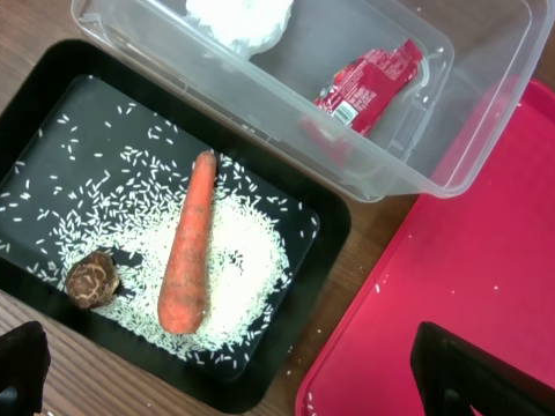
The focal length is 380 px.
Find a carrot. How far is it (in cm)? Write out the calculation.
Location: (182, 301)
Opposite edges: (176, 332), (207, 151)
Size in pixels = √((207 - 176)² + (332 - 151)²) = 184 px
Actual size ≈ 14.6 cm
Distance from the camera = focal length · actual size / size in pixels = 380 · 14.6 / 184 = 30.2 cm
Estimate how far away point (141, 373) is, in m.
0.304
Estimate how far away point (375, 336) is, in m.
0.334
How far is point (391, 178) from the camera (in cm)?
27.7
